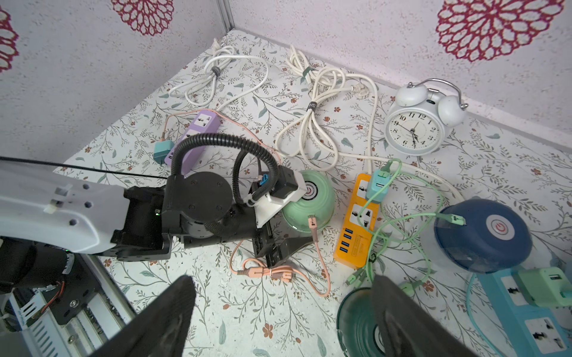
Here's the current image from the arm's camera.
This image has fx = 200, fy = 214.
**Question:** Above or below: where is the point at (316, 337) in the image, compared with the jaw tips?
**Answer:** below

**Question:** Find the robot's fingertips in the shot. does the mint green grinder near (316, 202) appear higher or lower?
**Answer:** higher

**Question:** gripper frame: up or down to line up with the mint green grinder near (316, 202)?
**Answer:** down

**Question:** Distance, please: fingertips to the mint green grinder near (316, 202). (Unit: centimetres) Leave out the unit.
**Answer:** 19.7

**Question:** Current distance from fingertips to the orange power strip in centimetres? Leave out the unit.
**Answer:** 26.8

